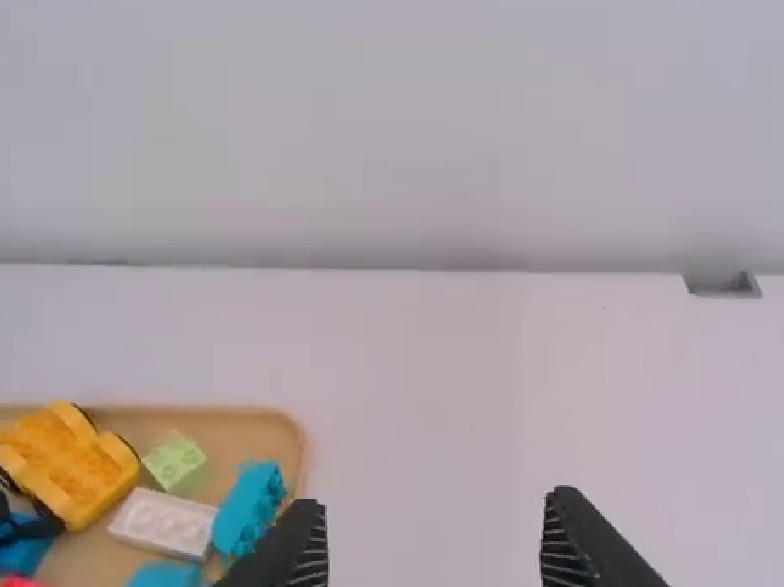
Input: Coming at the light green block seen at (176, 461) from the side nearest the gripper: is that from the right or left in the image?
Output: right
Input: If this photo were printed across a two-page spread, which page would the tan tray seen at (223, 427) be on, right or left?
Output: left
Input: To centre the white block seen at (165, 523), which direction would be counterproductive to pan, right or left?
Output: right
